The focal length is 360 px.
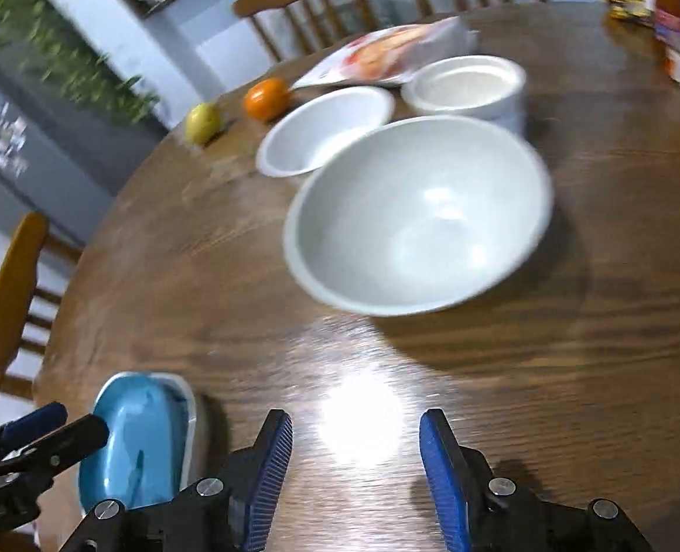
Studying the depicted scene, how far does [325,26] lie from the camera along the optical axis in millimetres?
1029

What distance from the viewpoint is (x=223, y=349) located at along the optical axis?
0.265m

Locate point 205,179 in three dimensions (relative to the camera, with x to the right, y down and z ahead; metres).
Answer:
(-0.175, -0.131, 0.441)

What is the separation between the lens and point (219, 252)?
334mm

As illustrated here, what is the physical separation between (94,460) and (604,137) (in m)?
0.509

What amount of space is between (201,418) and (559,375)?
0.216m

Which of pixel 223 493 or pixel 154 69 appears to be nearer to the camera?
pixel 223 493

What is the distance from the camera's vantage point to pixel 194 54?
1.230 metres

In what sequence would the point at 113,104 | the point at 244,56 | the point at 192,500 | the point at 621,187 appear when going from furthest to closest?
the point at 244,56, the point at 113,104, the point at 621,187, the point at 192,500

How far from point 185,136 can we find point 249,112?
0.244m

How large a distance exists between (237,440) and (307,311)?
0.102 metres

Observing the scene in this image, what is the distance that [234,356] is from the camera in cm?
25.6

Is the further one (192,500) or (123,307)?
(123,307)

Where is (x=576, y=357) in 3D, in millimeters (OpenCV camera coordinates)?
(125, 39, 158)

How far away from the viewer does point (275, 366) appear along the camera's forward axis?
23.5 cm

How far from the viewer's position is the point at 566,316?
17.2 cm

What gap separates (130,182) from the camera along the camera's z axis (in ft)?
2.047

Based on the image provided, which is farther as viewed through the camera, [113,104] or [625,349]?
[113,104]

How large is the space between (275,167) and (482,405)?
0.779ft

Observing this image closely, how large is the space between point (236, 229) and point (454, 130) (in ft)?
0.730

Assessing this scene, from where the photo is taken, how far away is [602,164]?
0.696 feet

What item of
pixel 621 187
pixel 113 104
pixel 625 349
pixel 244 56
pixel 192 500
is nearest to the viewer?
pixel 192 500

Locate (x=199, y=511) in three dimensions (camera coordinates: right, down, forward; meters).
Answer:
(-0.032, 0.050, 0.061)
